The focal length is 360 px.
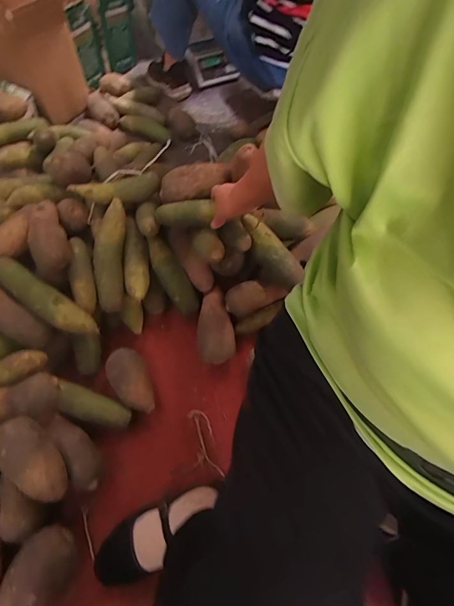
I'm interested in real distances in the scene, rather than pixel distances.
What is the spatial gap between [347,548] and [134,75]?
1.57m

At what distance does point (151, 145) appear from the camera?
1.08 meters

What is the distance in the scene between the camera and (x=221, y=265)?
759 millimetres

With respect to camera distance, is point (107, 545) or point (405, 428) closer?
point (405, 428)

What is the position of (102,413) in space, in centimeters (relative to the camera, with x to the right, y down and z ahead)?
(-23.4, 20.4, 66.4)

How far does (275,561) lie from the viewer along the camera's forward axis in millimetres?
301

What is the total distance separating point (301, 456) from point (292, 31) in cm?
92.1

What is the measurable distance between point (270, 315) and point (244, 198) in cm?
27.2

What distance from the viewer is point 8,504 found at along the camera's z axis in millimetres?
548

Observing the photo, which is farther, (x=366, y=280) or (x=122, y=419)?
(x=122, y=419)

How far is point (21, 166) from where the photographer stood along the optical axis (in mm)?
889

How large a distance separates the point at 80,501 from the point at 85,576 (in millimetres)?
105

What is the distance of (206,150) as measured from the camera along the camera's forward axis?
1.15 m

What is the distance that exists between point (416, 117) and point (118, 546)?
65.8cm

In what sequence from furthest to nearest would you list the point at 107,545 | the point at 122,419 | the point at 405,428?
the point at 122,419 → the point at 107,545 → the point at 405,428

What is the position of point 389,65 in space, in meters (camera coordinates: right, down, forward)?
(0.078, -0.115, 0.181)

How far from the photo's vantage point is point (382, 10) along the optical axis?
0.554 feet

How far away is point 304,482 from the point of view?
1.109ft

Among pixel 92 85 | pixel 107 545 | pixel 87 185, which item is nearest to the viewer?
pixel 107 545

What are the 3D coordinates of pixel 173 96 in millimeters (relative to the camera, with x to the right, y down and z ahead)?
(-194, -739, 1274)

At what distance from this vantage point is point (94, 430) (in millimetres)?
681

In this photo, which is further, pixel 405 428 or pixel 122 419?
pixel 122 419

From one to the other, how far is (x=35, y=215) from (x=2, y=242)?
85mm
